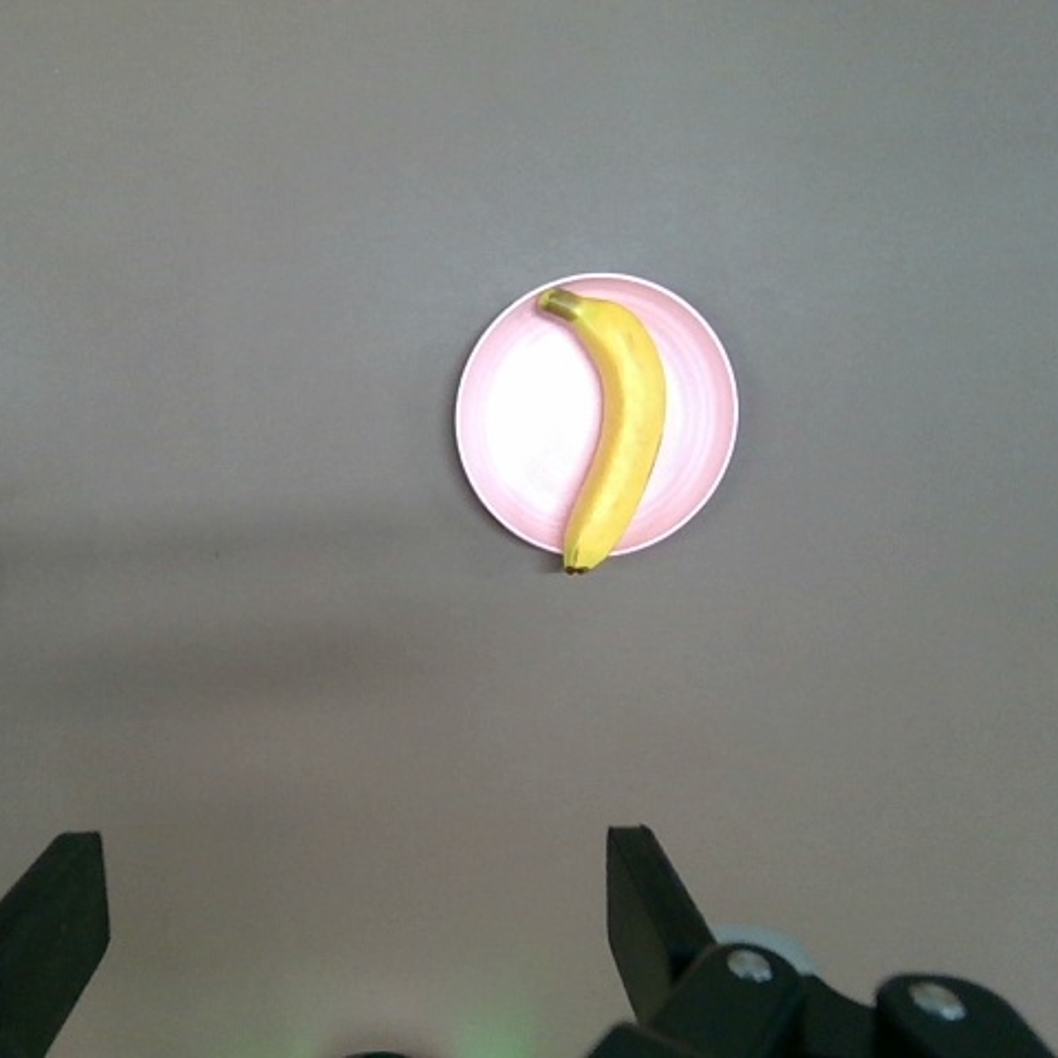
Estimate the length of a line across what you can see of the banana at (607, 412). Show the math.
Physical span ≈ 16.3 cm
Edges: (597, 298), (620, 539)
Apparent span = √((620 − 597)² + (539 − 298)²) = 242 px
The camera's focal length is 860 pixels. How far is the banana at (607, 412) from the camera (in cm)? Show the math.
Distance = focal length × physical span ÷ apparent span = 860 × 16.3 ÷ 242 = 57.9 cm
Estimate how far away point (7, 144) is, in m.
0.595
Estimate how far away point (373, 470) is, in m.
0.628
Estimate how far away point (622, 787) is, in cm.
66.5
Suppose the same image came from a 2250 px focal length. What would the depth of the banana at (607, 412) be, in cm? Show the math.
Distance = focal length × physical span ÷ apparent span = 2250 × 16.3 ÷ 242 = 151.5 cm
